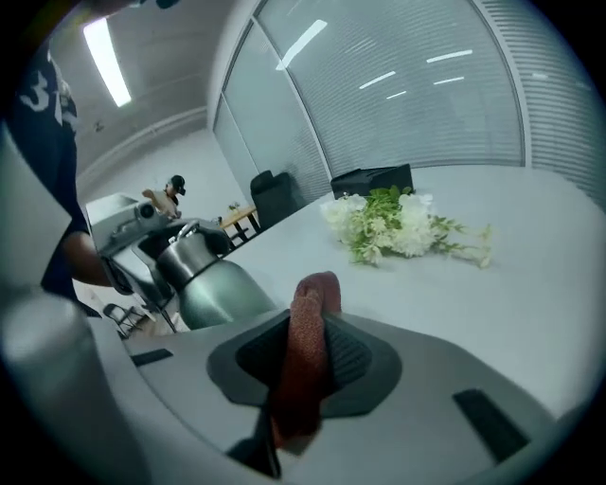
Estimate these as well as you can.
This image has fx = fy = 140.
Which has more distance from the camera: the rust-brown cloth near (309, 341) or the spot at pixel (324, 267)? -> Of the spot at pixel (324, 267) and the rust-brown cloth near (309, 341), the one sitting further away is the spot at pixel (324, 267).
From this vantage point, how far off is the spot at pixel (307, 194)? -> The z-distance from the camera to the spot at pixel (307, 194) is 51.7 inches.
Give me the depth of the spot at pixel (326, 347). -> The spot at pixel (326, 347) lies at roughly 2.6 inches from the camera.
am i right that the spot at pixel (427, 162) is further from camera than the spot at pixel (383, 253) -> Yes
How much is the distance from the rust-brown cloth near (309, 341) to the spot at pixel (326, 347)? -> The rust-brown cloth near (309, 341) and the spot at pixel (326, 347) are 0.4 inches apart.
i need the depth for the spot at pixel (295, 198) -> The camera sees the spot at pixel (295, 198) at a depth of 58.2 inches.
